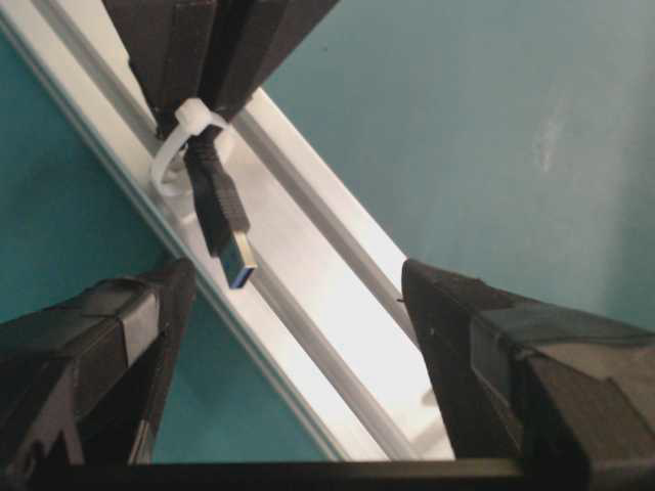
Measured from the camera, pixel <23, 326> is 10 cm away.
From the viewpoint of this photo, pixel <484, 240> is 24 cm away.
In this image, the depth of pixel <223, 452> is roughly 20 cm.
The distance of pixel <565, 271> from pixel <484, 240> is about 3 cm.
The camera is separated from pixel <517, 219> by 24 cm.
